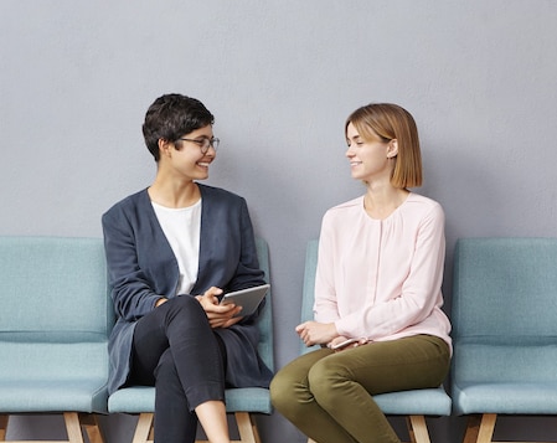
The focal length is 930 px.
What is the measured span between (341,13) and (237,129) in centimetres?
50

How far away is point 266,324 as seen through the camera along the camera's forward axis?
2842 millimetres

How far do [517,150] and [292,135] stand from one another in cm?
72

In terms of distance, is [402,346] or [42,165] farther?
[42,165]

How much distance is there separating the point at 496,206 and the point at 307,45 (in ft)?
2.61

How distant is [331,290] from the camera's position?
8.86ft

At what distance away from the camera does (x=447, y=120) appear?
2.94 m

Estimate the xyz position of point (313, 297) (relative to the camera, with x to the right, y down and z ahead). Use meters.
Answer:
(0.11, 0.23, 2.85)

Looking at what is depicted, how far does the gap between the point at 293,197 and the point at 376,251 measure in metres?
0.44

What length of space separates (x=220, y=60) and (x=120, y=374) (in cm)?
106

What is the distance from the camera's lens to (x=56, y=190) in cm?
297

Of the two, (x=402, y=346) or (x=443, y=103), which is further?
(x=443, y=103)

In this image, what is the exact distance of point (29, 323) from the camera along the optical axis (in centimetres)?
283

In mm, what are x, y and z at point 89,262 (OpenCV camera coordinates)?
(-582, 126, 2867)

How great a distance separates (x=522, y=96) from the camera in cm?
294

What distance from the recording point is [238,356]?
2.55 meters

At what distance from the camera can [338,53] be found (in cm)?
295

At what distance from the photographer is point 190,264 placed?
2.75 m

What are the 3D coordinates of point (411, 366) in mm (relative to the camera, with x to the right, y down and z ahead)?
(347, 380, 2419)

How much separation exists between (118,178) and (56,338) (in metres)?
0.54

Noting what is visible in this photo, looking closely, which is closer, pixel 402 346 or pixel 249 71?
pixel 402 346
